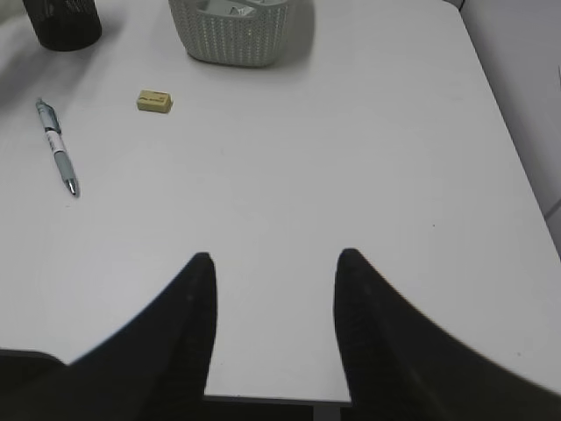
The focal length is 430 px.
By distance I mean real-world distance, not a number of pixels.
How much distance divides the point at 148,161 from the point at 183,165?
0.035 m

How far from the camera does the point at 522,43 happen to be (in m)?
0.512

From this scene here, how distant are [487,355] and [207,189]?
27.4 cm

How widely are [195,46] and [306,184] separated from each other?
227 mm

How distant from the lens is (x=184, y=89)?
1.644ft

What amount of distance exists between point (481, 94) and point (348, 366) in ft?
1.642

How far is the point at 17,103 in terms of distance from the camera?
47.0 cm

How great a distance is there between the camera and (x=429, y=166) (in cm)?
44.7

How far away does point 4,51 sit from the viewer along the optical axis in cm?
52.4

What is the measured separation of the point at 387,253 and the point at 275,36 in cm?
28.1

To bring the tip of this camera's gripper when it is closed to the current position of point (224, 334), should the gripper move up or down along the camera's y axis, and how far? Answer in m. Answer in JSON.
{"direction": "down", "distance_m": 0.081}

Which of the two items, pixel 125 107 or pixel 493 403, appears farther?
pixel 125 107

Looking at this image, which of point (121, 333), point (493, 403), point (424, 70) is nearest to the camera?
point (493, 403)

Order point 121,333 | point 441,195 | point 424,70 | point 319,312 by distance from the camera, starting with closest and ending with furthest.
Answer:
point 121,333, point 319,312, point 441,195, point 424,70

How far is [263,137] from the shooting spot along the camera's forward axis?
1.508 feet

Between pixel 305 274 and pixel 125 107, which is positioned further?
pixel 125 107

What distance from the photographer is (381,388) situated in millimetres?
80

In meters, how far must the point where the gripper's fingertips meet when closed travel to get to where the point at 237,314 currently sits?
0.230

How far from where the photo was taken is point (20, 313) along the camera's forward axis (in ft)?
1.086

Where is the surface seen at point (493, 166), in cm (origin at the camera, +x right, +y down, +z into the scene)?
(22.0, -3.0, 45.2)

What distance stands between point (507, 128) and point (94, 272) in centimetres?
45.6

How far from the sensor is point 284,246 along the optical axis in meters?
0.378

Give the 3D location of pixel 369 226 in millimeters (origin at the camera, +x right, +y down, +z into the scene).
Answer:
(80, 29, 396)

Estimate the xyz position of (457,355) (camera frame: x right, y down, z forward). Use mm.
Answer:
(29, 27, 72)

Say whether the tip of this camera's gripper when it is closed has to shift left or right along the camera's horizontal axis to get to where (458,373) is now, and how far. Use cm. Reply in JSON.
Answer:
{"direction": "right", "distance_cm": 2.8}

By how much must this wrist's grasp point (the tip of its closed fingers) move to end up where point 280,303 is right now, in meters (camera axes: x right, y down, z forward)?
(-0.001, 0.062, 0.225)

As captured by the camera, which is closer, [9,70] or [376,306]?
[376,306]
